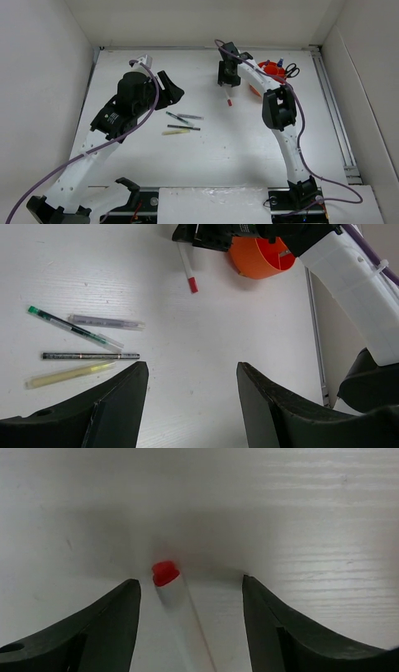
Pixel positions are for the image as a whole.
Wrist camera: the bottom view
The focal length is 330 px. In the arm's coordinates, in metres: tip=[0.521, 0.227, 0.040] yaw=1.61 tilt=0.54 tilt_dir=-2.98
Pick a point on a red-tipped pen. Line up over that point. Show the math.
Red-tipped pen: at (184, 631)
Going straight down, the gripper lands at: (191, 581)
Error right in the picture: about -0.005 m
Error up in the picture: about -0.029 m
Picture right, in the arm's axes = (cos(yaw), sin(yaw)) = (cos(1.61), sin(1.61)) = (-0.039, 0.999)
Picture up, in the arm's axes = (-sin(yaw), cos(yaw)) = (-0.999, -0.039)
Move = error right * picture right + error up * picture up = -0.005 * (-0.039, 0.999) + (-0.029) * (-0.999, -0.039) = (0.029, -0.004) m
Target = tip + move = (0.521, 0.227) + (0.029, -0.004) = (0.550, 0.223) m
Distance to move = sqrt(0.029^2 + (-0.004)^2) = 0.029 m
Lined up to begin with (within 0.02 m)? 0.029 >= 0.02, so no
